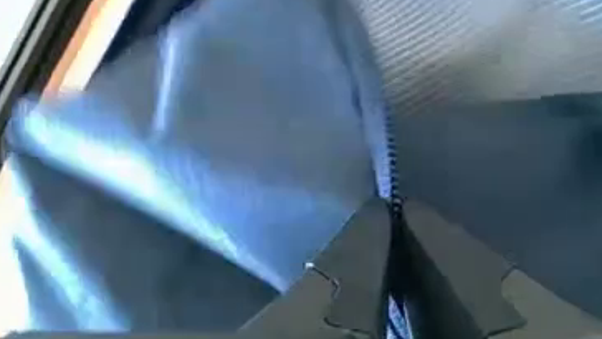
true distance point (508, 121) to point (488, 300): 10.2 cm
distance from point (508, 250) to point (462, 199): 2.0 cm
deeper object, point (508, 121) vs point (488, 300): point (508, 121)
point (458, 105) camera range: 15.7 cm
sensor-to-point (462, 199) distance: 15.3 cm
